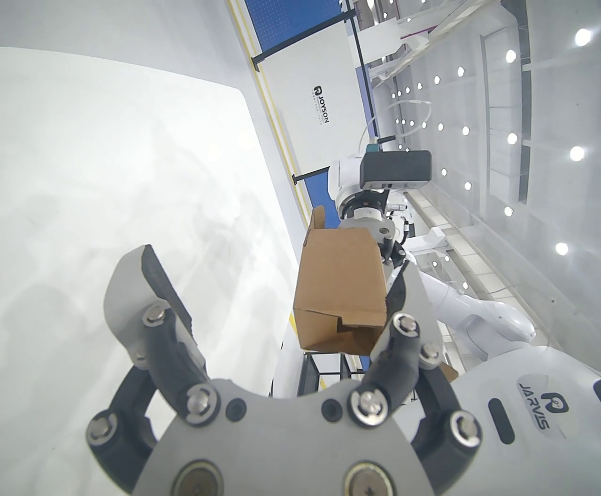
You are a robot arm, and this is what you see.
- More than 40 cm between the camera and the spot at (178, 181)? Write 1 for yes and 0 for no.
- 0
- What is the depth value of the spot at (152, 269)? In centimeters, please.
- Somewhere near 9.3 cm.
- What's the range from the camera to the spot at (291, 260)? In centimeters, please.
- Roughly 75.6 cm from the viewpoint.
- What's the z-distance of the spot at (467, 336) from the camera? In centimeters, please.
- 53.5 cm or so.
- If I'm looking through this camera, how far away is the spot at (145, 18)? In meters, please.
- About 1.101 m.
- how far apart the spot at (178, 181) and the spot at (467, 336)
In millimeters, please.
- Close to 714 mm.
